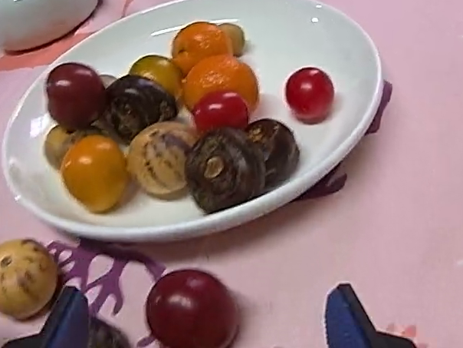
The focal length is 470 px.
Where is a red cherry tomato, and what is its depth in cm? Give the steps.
Location: (307, 91)
Opposite edges: (310, 67), (310, 122)
Apparent span = 122 - 67 = 55 px
Physical span ≈ 3.3 cm
Distance = focal length · physical span / apparent span = 470 · 3.3 / 55 = 28.2 cm
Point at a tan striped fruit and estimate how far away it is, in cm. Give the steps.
Location: (159, 150)
Opposite edges: (151, 195), (168, 122)
Apparent span = √((168 - 151)² + (195 - 122)²) = 75 px
Physical span ≈ 4.0 cm
Distance = focal length · physical span / apparent span = 470 · 4.0 / 75 = 25.1 cm
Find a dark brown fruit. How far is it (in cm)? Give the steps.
Location: (226, 174)
Opposite edges: (209, 131), (237, 204)
Apparent span = √((237 - 209)² + (204 - 131)²) = 78 px
Physical span ≈ 3.9 cm
Distance = focal length · physical span / apparent span = 470 · 3.9 / 78 = 23.5 cm
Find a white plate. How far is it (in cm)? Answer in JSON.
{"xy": [290, 32], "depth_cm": 34.8}
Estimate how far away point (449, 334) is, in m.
0.180
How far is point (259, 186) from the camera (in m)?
0.224
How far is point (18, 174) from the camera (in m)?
0.283
